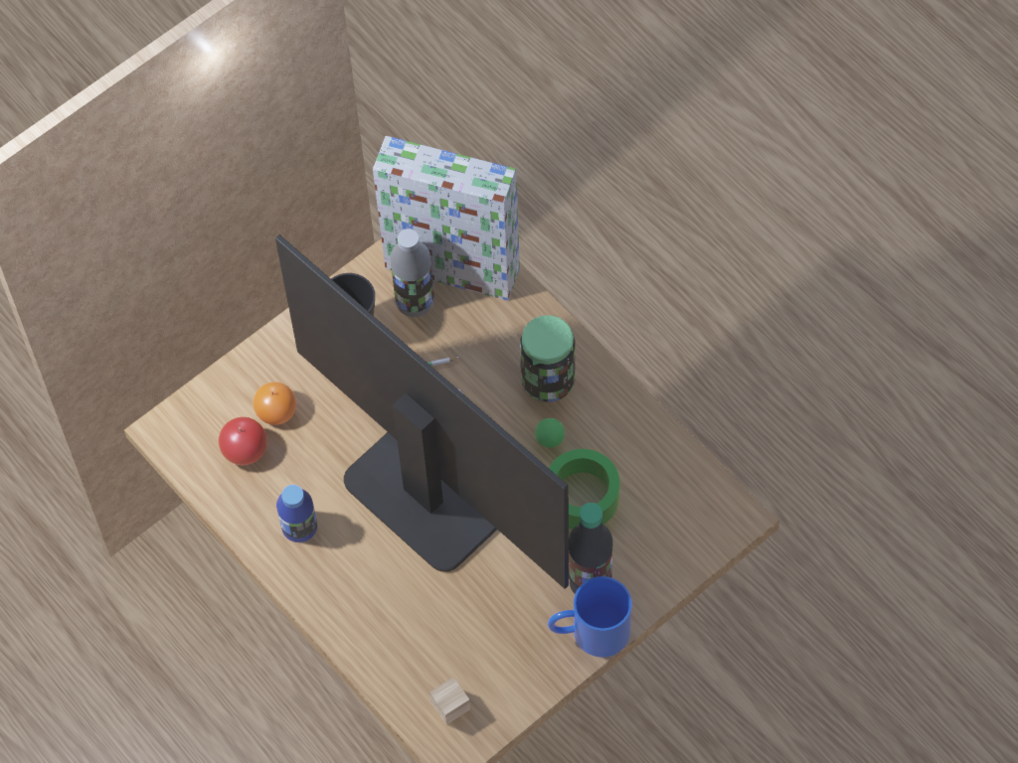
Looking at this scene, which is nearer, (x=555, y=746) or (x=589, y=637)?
(x=589, y=637)

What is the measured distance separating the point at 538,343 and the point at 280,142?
0.59m

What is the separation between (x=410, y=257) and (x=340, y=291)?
32.8 cm

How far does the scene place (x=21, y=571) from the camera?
4838 mm

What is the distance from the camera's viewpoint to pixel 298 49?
13.327ft

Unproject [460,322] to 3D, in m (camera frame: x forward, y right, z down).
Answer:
(4.068, -0.071, -0.087)

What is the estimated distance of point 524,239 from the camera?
5119 millimetres

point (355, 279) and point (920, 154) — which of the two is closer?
point (355, 279)

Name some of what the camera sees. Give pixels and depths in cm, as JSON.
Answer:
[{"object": "ball", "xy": [550, 432], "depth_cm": 393.7}, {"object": "jar", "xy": [548, 359], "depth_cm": 388.9}]

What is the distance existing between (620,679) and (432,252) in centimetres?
103.3

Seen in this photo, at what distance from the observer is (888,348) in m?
5.00

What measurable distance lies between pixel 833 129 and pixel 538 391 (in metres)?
1.45

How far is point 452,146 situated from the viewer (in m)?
5.21

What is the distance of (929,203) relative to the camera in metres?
5.14

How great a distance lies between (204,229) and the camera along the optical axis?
425.0 cm

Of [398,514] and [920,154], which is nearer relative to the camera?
[398,514]

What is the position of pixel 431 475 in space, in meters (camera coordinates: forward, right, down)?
(3.819, -0.106, 0.130)

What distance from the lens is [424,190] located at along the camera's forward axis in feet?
12.68
